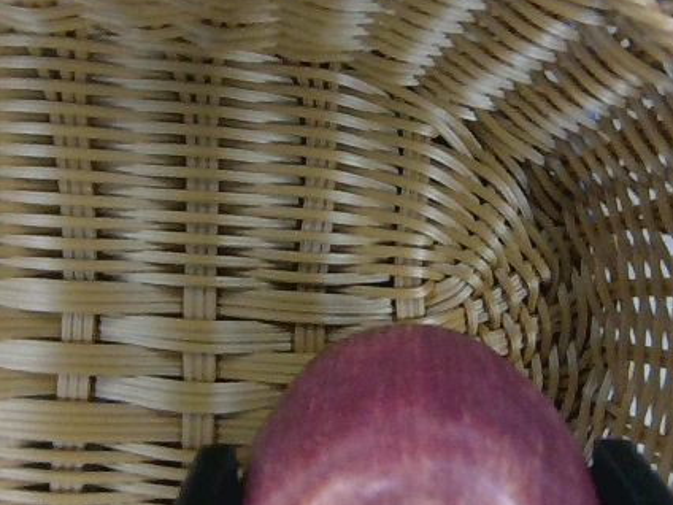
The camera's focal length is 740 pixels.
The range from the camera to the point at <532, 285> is 22.2 cm.
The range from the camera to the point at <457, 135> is 21.2 cm.
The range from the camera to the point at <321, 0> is 17.5 cm.
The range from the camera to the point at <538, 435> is 13.6 cm.
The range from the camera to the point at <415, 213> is 21.1 cm.
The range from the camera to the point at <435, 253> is 21.4 cm.
